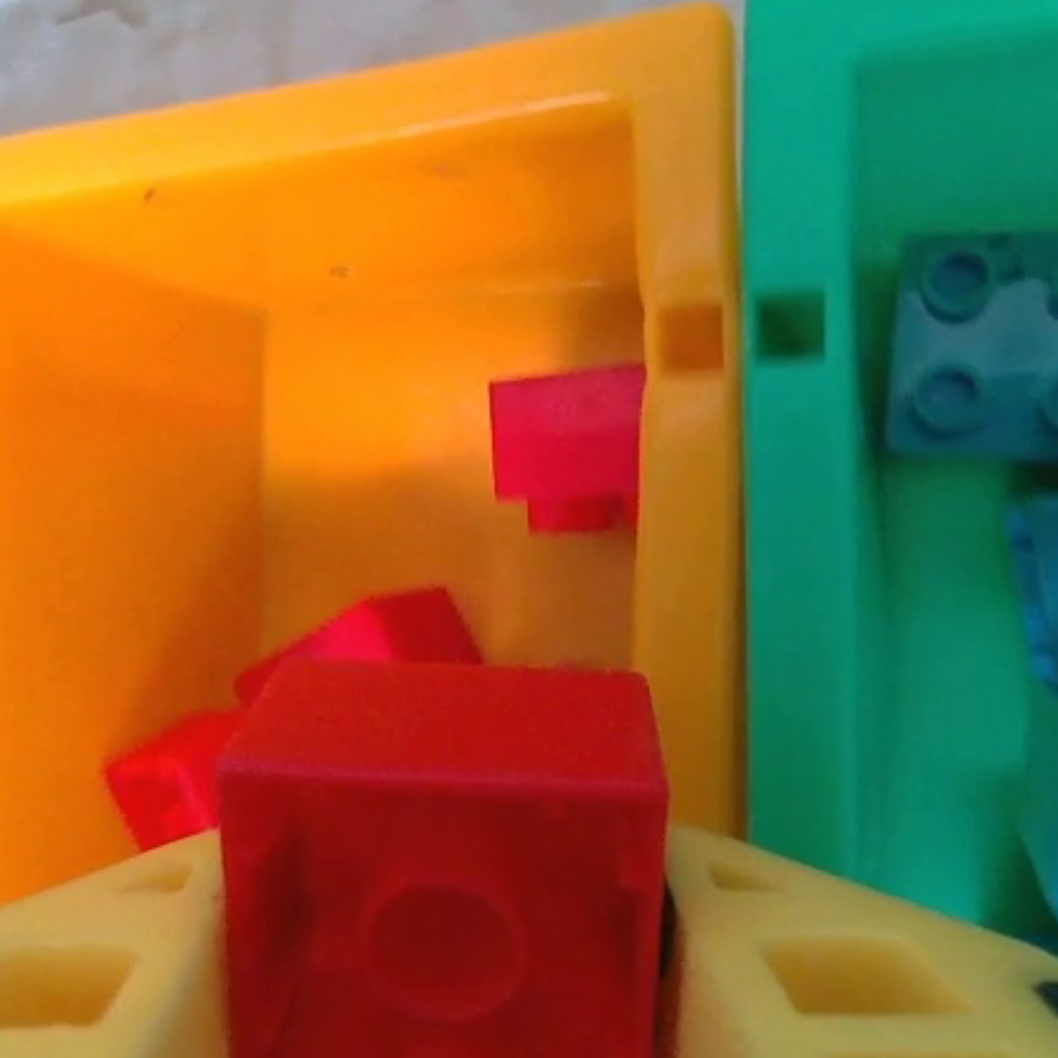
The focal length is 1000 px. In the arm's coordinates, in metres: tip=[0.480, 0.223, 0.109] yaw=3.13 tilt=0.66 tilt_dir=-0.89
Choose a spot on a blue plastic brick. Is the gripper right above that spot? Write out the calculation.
Blue plastic brick: pixel (1008, 331)
Where the gripper would land: (453, 877)
Offset right in the image: about 0.050 m
Offset up in the image: about 0.061 m
Image right, in the arm's axes = (cos(yaw), sin(yaw)) = (cos(3.13), sin(3.13)) = (-1.000, 0.012)
Image up, in the arm's axes = (-sin(yaw), cos(yaw)) = (-0.012, -1.000)
Move = offset right * image right + offset up * image up = 0.050 * (-1.000, 0.012) + 0.061 * (-0.012, -1.000) = (-0.051, -0.060) m
Goal = tip + move = (0.480, 0.223) + (-0.051, -0.060) = (0.429, 0.163) m
Distance to move = sqrt((-0.051)^2 + (-0.060)^2) = 0.079 m
Lined up (within 0.02 m)? 0.079 >= 0.02, so no
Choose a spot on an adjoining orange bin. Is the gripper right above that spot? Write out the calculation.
Adjoining orange bin: pixel (189, 348)
Where the gripper would land: (453, 877)
Offset right in the image: about -0.084 m
Offset up in the image: about 0.068 m
Image right, in the arm's axes = (cos(yaw), sin(yaw)) = (cos(3.13), sin(3.13)) = (-1.000, 0.012)
Image up, in the arm's axes = (-sin(yaw), cos(yaw)) = (-0.012, -1.000)
Move = offset right * image right + offset up * image up = -0.084 * (-1.000, 0.012) + 0.068 * (-0.012, -1.000) = (0.083, -0.069) m
Goal = tip + move = (0.480, 0.223) + (0.083, -0.069) = (0.563, 0.154) m
Distance to move = sqrt(0.083^2 + (-0.069)^2) = 0.108 m
Lined up (within 0.02 m)? 0.108 >= 0.02, so no
